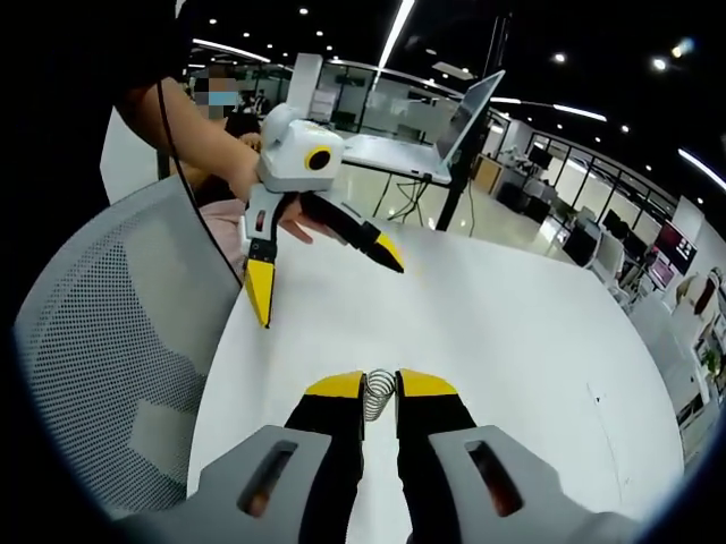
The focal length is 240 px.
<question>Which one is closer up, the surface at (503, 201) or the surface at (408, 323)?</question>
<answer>The surface at (408, 323).</answer>
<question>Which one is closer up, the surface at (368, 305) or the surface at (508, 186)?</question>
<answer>The surface at (368, 305).</answer>
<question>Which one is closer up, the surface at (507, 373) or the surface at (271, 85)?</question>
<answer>The surface at (507, 373).</answer>
